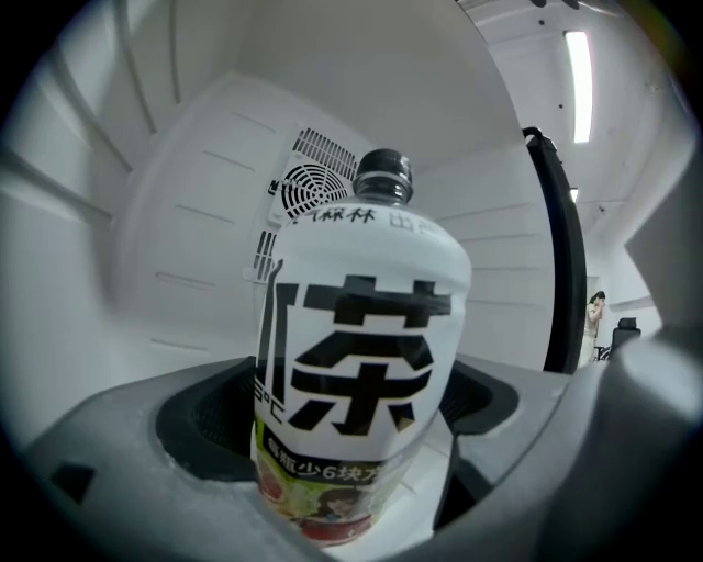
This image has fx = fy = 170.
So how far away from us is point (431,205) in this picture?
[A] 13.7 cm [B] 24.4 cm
B
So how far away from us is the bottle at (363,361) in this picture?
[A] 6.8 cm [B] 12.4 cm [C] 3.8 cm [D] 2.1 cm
A
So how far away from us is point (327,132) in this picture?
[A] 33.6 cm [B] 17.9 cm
B
